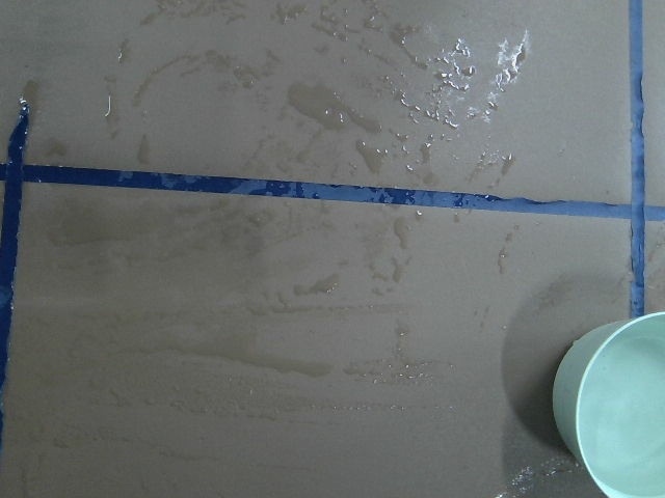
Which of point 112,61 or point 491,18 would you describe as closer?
point 112,61

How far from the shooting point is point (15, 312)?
28.0 cm

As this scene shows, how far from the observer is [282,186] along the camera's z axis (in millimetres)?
300

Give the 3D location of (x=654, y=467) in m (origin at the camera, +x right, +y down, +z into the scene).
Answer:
(0.203, 0.137, 0.303)

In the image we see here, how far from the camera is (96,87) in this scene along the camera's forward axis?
11.44 inches

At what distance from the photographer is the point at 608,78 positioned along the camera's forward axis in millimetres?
328

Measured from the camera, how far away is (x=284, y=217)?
0.983 ft

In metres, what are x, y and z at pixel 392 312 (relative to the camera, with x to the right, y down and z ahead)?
(0.037, 0.038, 0.304)

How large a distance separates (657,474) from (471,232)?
0.191m

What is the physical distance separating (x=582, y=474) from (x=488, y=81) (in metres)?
0.265

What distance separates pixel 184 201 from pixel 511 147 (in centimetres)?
21.3

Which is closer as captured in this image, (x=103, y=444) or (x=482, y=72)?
(x=103, y=444)

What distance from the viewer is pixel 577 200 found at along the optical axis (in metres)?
0.321

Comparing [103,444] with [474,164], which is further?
[474,164]

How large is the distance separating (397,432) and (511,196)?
0.552 ft

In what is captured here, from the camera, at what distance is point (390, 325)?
0.997 feet

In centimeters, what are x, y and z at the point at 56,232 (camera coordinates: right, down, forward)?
(-16.3, -1.1, 28.4)

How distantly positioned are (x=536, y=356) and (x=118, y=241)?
271 millimetres

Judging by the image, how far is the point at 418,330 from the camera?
30.6 cm

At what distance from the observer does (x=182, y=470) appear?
0.938ft

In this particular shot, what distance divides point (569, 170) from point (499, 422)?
0.172 metres
